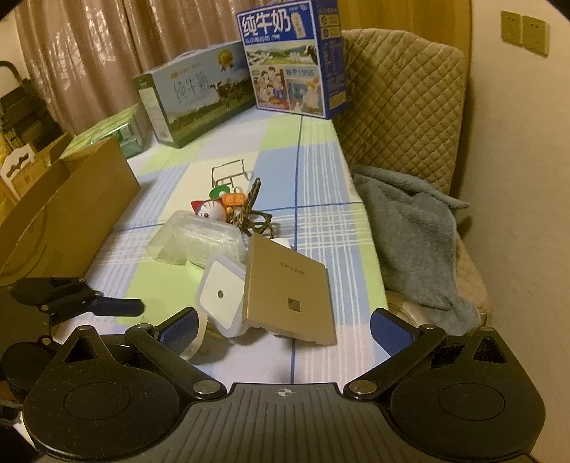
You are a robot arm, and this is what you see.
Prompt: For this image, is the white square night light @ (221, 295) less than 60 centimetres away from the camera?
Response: Yep.

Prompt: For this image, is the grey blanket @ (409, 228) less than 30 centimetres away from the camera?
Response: Nope.

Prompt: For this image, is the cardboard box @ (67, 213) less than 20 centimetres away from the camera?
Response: Nope.

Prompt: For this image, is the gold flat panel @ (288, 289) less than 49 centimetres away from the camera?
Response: Yep.

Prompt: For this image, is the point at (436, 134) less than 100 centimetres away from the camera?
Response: Yep.

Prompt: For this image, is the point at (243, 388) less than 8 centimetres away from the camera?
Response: Yep.

